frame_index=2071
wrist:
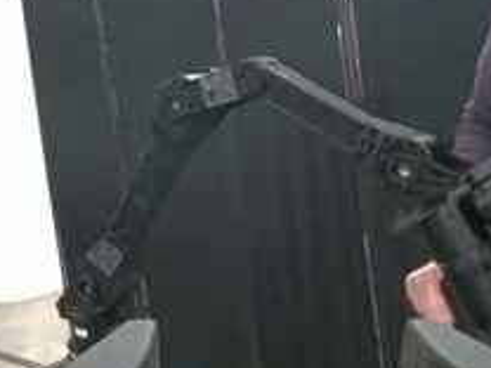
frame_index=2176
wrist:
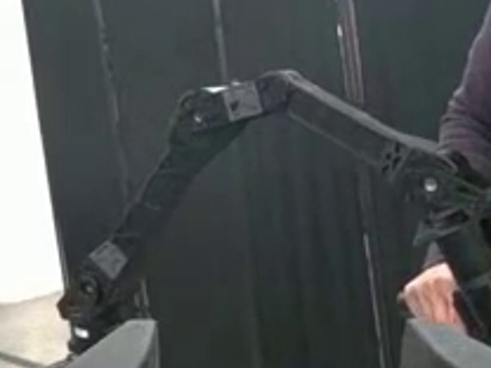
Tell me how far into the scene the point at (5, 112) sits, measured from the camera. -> 3.62 metres
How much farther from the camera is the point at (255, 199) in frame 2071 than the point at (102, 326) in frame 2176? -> 1.45 metres
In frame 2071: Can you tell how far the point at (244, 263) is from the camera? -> 2.45 metres
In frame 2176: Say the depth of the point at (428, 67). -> 1.91 metres
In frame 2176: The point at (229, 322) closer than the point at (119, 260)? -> no
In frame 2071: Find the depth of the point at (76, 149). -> 2.83 metres
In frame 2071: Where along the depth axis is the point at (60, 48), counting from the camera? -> 2.82 metres
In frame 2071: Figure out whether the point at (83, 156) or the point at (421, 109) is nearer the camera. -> the point at (421, 109)
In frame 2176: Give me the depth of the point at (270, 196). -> 2.35 metres
